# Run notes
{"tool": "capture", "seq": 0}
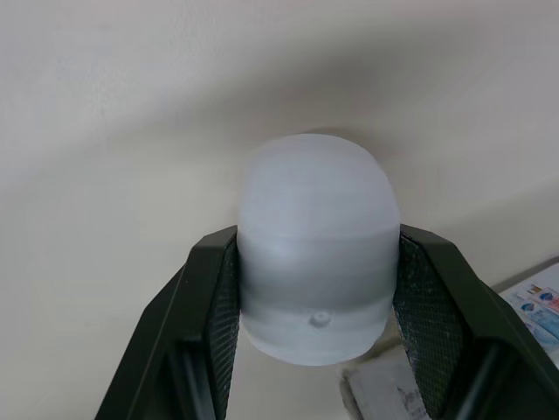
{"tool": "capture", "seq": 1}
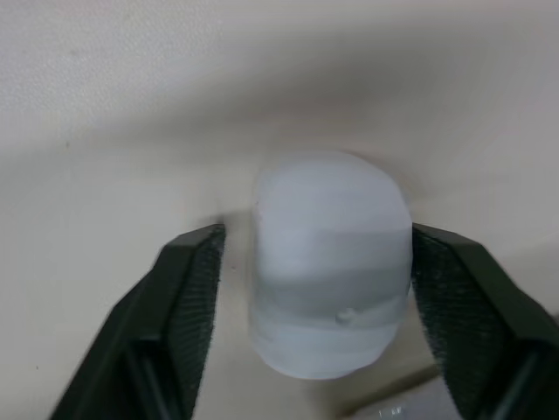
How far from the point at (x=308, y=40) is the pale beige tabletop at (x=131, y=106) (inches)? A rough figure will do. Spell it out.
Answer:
Two inches
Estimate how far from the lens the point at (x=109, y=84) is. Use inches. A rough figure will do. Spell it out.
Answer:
Three inches
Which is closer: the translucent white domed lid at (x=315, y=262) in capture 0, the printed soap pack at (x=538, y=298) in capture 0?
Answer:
The translucent white domed lid
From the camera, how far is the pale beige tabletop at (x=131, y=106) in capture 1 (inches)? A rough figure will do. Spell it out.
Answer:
Four inches
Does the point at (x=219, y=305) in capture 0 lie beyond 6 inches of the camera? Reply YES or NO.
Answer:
NO
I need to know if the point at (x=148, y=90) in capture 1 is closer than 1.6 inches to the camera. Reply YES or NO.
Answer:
NO
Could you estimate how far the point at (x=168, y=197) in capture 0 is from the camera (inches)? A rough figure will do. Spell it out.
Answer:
Four inches
